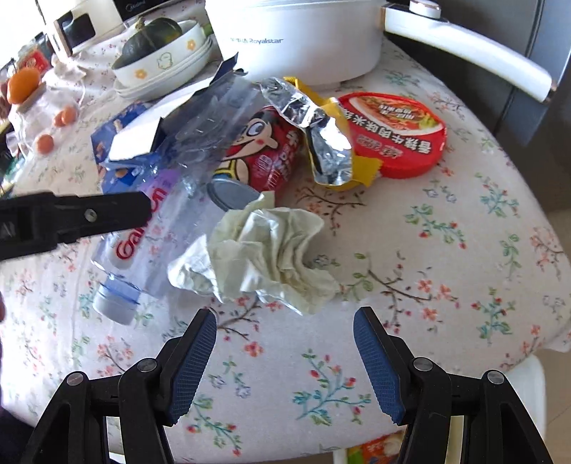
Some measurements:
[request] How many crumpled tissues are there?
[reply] One
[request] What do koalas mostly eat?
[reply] Eucalyptus leaves
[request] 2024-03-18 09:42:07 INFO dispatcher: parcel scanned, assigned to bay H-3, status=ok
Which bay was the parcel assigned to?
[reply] The parcel was assigned to bay H-3.
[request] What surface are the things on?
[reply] A table with a floral-patterned covering
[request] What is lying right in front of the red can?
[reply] A crumpled whitish tissue
[request] If you measured straight from the spot at (379, 207) to the red round lid at (396, 132) with a ruler, what would you get, in cm?
[reply] around 8.4 cm
